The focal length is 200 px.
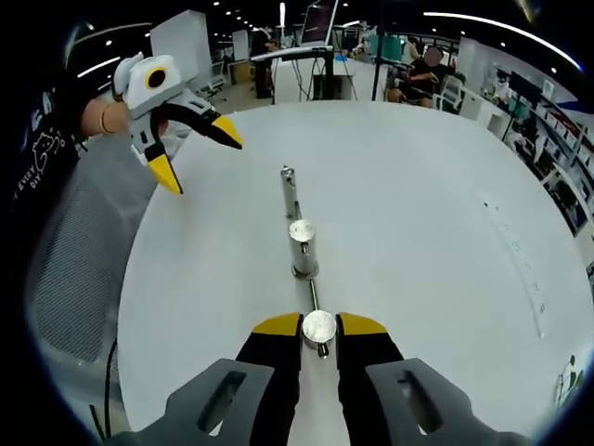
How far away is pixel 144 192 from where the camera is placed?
0.953ft

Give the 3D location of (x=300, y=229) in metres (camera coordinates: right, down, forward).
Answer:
(-0.006, 0.001, 0.140)

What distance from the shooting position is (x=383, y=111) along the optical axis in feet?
1.550

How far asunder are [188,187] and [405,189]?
0.341m

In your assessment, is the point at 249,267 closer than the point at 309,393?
No

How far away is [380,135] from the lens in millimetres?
366

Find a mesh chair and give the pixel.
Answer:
(75,270)

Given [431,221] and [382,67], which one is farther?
[382,67]

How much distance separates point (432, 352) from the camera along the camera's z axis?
13.1 cm

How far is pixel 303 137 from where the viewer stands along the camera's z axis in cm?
35.5

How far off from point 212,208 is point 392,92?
226.7 cm

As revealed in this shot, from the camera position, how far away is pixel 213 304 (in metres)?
0.169

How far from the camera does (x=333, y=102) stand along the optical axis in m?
0.498

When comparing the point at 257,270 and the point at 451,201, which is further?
the point at 451,201

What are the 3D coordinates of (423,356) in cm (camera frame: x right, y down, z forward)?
(10.7, 12.0, 13.1)

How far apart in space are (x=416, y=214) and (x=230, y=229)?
0.775 feet

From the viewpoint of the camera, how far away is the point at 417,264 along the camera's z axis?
19.0 cm

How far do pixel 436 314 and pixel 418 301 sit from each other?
0.027 m
